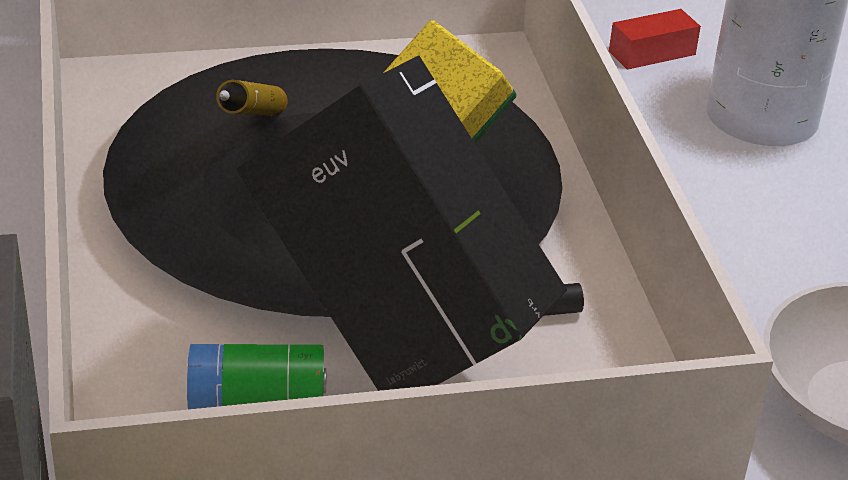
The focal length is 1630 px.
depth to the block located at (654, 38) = 100.5cm
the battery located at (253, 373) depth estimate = 72.9cm
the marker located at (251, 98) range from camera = 84.6cm
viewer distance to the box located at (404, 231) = 70.1cm
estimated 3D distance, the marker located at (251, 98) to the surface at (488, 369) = 19.2cm
